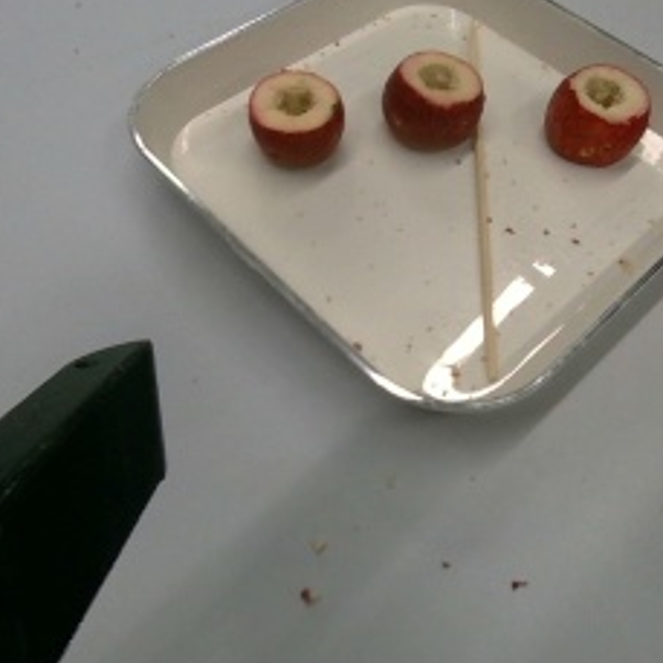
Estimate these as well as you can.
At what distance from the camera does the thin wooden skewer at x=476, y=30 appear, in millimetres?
237
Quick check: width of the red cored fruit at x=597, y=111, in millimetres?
30
